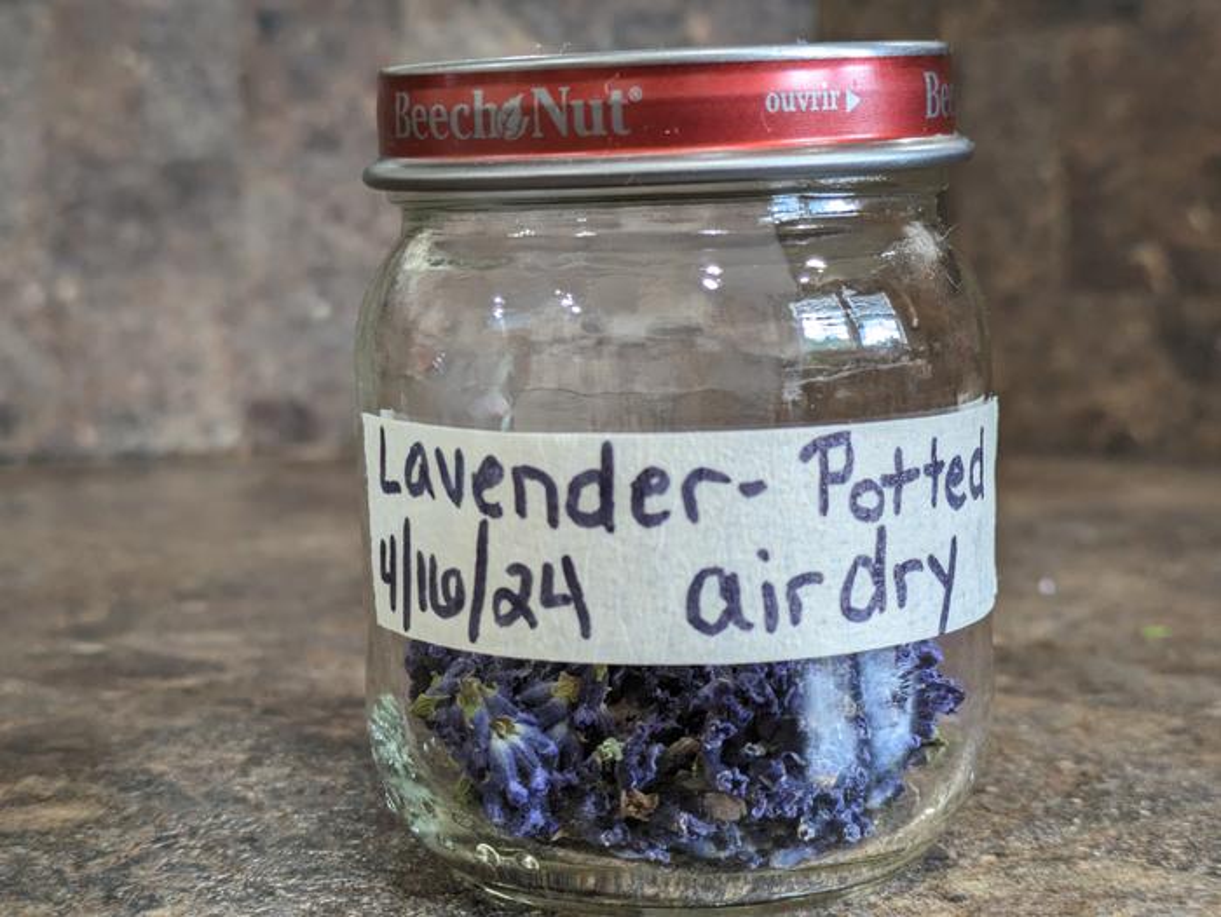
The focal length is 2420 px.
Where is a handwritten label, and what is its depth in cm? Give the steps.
Location: (684, 541)
Opposite edges: (370, 546), (993, 530)
Span in the image = √((993 − 370)² + (546 − 530)²) = 623 px
Physical span ≈ 6.0 cm
Distance = focal length × physical span / span in the image = 2420 × 6.0 / 623 = 23.3 cm
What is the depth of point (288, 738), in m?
0.304
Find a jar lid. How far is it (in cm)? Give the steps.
Location: (663, 115)
Opposite edges: (381, 131), (951, 105)
Span in the image = √((951 − 381)² + (131 − 105)²) = 571 px
Physical span ≈ 5.4 cm
Distance = focal length × physical span / span in the image = 2420 × 5.4 / 571 = 22.9 cm
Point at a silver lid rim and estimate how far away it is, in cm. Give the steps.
Location: (663, 166)
Opposite edges: (365, 182), (967, 156)
Span in the image = √((967 − 365)² + (182 − 156)²) = 603 px
Physical span ≈ 5.7 cm
Distance = focal length × physical span / span in the image = 2420 × 5.7 / 603 = 22.9 cm
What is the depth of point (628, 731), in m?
0.230
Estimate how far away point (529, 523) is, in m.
0.233
